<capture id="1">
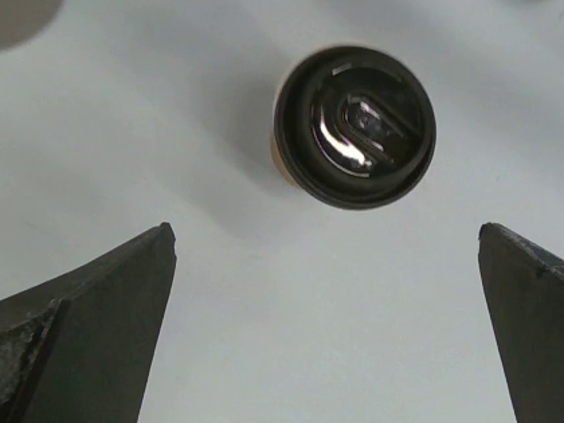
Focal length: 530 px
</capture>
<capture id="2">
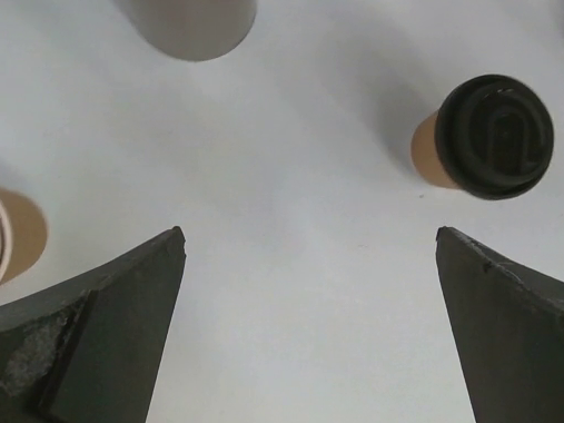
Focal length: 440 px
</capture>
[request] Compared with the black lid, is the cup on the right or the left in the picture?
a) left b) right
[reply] a
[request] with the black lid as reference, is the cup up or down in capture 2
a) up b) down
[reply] a
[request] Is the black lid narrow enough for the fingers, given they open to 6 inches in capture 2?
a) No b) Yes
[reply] b
